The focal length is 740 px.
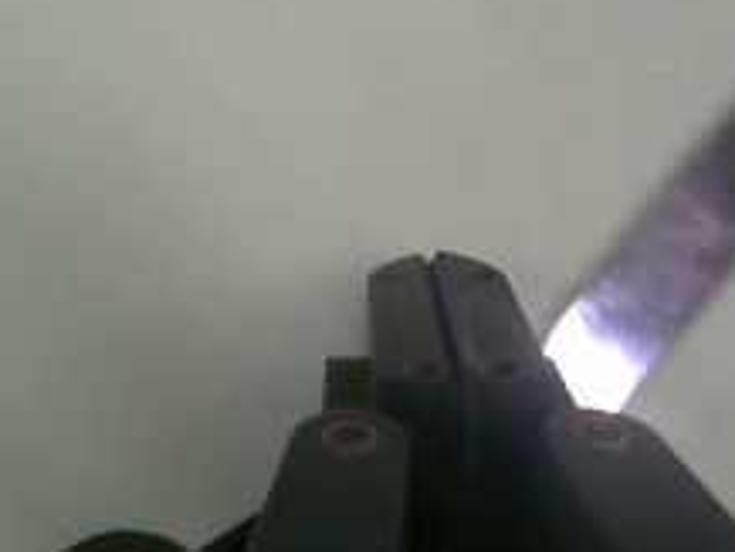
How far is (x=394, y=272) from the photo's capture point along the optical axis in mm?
107

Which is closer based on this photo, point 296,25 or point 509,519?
point 509,519

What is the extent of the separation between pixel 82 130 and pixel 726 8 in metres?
0.107

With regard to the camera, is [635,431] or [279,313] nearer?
[635,431]

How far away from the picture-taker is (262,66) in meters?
0.122

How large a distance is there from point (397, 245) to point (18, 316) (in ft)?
0.204

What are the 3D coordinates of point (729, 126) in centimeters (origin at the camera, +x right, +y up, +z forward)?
(5.7, 2.3, 11.5)

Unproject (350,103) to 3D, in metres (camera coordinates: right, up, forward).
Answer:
(-0.003, 0.028, 0.120)

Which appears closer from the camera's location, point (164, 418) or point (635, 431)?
point (635, 431)

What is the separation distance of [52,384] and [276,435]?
37 millimetres

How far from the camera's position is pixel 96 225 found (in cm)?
11.9

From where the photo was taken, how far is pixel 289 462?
0.066 m

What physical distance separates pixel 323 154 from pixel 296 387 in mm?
37

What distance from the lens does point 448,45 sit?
0.120 m

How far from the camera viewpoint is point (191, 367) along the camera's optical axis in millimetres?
115

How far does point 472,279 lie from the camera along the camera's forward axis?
9.4 cm

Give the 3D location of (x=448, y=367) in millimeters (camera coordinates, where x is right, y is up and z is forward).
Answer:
(8, -9, 76)

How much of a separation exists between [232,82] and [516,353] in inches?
2.76

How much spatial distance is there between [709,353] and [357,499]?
0.235ft

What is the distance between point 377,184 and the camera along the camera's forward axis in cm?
11.8

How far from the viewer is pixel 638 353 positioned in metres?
0.111
